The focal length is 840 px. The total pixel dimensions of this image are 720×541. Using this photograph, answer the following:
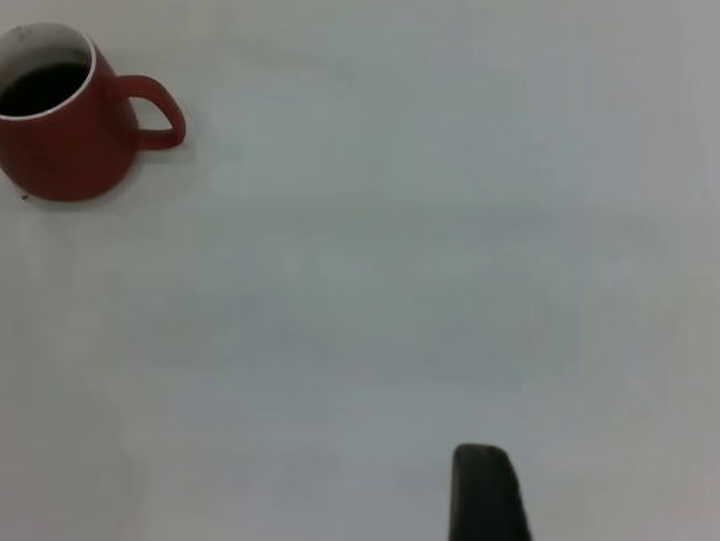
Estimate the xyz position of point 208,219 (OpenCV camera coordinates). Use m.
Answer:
(-0.101, -0.034, 0.554)

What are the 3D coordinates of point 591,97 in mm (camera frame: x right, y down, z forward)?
(165, -124, 607)

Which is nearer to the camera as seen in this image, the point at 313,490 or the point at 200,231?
the point at 313,490

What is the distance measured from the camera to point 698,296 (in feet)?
1.734

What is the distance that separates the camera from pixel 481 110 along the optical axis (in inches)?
23.66

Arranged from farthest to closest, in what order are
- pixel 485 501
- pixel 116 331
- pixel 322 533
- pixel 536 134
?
pixel 536 134
pixel 116 331
pixel 322 533
pixel 485 501

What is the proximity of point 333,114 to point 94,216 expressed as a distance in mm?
180

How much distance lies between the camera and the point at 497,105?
60.3cm

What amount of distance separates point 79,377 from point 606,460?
309 millimetres

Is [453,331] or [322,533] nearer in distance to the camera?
[322,533]

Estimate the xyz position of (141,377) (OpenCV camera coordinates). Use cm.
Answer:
(-13.1, 6.4, 49.9)

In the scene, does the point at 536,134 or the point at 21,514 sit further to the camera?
the point at 536,134

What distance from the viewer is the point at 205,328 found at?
1.690ft

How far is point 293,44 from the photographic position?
0.632 metres

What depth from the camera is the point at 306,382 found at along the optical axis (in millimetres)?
498

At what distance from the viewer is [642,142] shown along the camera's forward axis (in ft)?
1.926

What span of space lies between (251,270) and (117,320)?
0.289 ft

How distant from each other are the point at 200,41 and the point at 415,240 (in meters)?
0.235

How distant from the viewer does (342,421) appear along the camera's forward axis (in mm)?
486

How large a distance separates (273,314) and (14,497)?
178mm

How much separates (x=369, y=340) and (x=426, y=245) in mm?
78

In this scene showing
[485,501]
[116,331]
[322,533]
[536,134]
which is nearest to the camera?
[485,501]

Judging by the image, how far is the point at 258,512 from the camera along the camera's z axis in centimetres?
46.0
